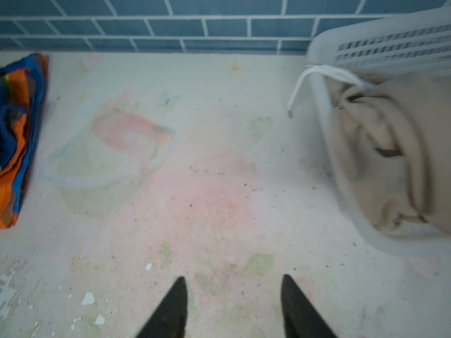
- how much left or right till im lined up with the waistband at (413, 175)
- Right: 0.167 meters
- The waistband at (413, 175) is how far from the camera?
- About 0.171 meters
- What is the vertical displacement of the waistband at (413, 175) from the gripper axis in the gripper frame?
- Up: 0.010 meters
